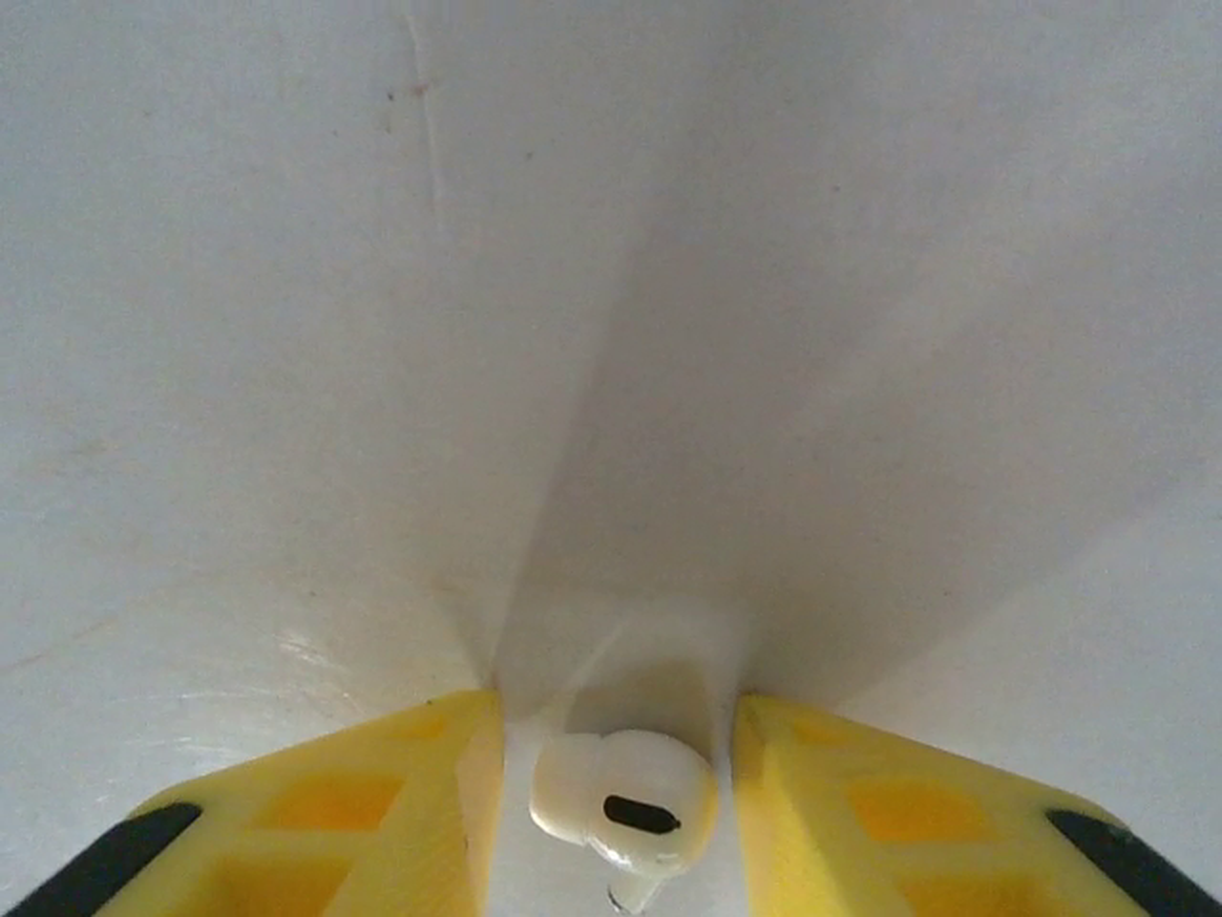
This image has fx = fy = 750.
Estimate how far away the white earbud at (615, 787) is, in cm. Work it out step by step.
Actual span ≈ 2.0 cm
Edges: (567, 736), (690, 865)
Span in the image = √((690 − 567)² + (865 − 736)²) = 178 px
Distance from the camera = focal length × actual span ÷ span in the image = 750 × 2.0 ÷ 178 = 8.4 cm
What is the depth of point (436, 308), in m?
0.067
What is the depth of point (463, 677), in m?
0.089
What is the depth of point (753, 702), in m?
0.085
